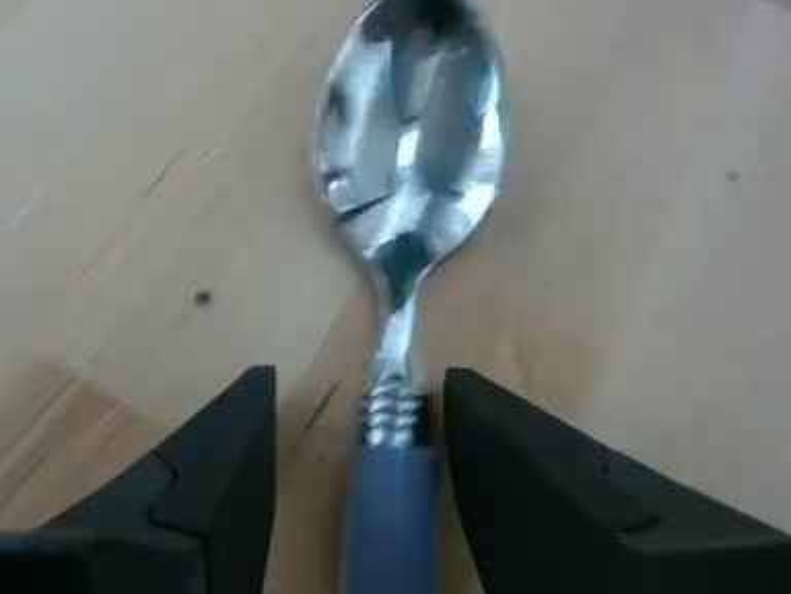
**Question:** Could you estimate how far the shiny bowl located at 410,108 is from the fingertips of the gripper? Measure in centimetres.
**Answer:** 4.9

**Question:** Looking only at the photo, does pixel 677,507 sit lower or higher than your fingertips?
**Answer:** lower

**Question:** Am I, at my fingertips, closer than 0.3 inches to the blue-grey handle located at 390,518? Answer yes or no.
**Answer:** no

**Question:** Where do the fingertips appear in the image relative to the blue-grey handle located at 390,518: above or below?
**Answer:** above

